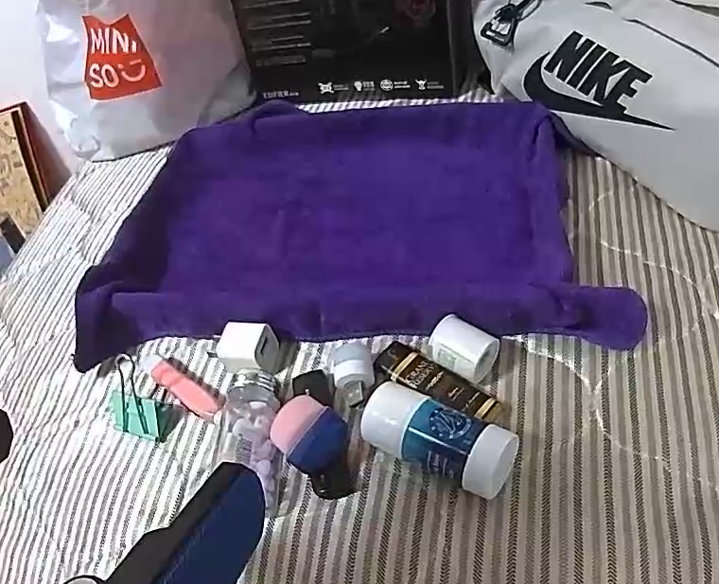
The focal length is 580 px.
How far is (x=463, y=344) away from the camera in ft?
1.035

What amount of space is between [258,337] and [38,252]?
0.336 m

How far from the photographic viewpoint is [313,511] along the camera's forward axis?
29.8cm

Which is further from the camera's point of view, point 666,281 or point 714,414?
point 666,281

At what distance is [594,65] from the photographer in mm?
375

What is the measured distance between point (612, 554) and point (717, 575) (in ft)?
0.181

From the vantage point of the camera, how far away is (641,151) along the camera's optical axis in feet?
1.214

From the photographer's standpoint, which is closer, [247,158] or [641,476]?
[641,476]

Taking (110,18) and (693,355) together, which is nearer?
(693,355)

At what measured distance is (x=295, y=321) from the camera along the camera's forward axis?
1.193 ft

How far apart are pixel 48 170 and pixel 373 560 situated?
35.92 inches

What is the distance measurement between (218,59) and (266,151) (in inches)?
5.13

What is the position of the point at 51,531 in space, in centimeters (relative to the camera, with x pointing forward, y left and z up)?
(32.5, 21.5, -15.0)

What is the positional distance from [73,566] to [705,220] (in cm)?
48.8

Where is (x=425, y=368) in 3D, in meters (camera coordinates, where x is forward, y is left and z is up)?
(0.332, -0.037, -0.044)

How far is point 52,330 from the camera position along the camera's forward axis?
45.3cm

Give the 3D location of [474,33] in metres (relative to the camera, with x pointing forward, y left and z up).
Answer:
(0.511, -0.099, 0.248)

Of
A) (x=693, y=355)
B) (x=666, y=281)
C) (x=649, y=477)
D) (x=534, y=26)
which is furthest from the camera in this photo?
(x=534, y=26)

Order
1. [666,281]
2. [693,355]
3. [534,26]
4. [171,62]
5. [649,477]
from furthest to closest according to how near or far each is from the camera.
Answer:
[171,62] → [534,26] → [666,281] → [693,355] → [649,477]

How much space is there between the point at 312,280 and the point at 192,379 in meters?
0.108

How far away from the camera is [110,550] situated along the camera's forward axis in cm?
30.7

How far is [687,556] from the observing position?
228 mm

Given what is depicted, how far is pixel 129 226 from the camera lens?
0.450m
